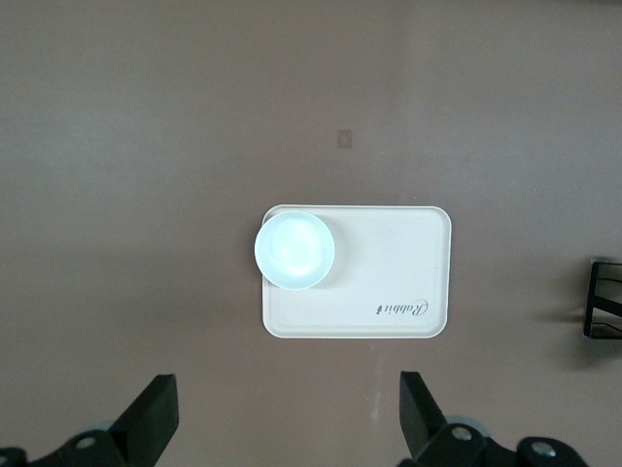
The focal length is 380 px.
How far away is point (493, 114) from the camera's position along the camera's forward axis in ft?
1.965

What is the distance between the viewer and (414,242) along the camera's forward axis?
0.617 m

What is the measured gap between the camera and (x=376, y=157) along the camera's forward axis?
60.3cm

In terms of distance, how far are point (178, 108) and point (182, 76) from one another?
0.049 meters

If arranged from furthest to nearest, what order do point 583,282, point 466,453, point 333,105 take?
point 583,282 → point 333,105 → point 466,453

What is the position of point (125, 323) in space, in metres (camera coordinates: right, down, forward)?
(-0.314, 0.143, 0.624)

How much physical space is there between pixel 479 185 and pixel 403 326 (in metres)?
0.263

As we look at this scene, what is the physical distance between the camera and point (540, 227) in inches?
24.41

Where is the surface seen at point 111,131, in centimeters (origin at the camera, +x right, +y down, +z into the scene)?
(-32.1, -16.7, 59.1)

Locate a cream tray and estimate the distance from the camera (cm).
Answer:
[389, 273], 62.2 cm

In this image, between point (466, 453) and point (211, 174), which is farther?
point (211, 174)

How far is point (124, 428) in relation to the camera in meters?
0.114

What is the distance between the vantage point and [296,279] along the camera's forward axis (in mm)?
589

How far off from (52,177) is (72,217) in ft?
0.227

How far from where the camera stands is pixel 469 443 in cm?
10.0

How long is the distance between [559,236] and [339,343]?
1.337 ft

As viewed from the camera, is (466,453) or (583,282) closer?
(466,453)

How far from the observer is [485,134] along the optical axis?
0.602m
